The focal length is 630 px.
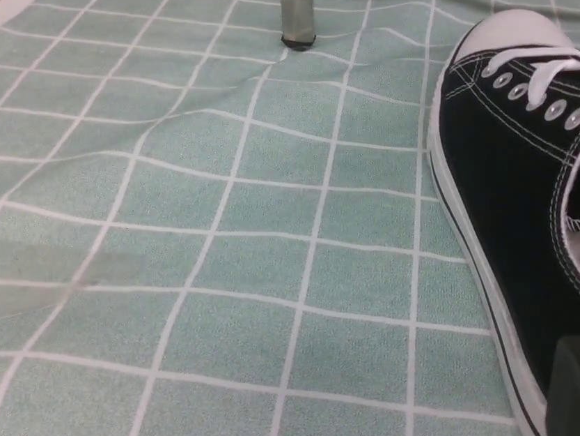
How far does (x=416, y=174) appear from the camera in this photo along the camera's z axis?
325 millimetres

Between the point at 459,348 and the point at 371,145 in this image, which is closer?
the point at 459,348

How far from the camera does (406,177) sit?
32.3 centimetres

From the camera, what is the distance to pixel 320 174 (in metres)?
0.325

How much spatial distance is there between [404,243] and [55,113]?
21.0cm

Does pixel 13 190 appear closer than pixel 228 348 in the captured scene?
No

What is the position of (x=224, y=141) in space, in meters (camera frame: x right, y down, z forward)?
(-0.035, -0.041, 0.344)

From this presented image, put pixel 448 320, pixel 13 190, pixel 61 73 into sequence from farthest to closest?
pixel 61 73 → pixel 13 190 → pixel 448 320

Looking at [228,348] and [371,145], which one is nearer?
[228,348]

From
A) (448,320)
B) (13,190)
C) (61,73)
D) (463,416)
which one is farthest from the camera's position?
(61,73)

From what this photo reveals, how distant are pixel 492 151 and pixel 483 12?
0.763 feet

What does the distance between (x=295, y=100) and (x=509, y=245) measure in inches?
7.09

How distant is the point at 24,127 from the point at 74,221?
0.086 meters

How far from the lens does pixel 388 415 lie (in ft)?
0.746

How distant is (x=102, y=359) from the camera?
9.76 inches

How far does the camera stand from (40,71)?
0.398 metres

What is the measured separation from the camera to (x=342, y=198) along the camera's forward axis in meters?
0.312

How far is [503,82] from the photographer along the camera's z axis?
0.942ft

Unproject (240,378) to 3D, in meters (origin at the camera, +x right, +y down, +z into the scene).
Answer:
(-0.019, 0.061, 0.240)

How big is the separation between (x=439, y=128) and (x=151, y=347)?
17.5 centimetres

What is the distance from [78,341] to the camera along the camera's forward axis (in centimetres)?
25.4

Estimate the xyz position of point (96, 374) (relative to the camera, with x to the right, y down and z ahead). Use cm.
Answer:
(-7.2, 5.8, 24.3)
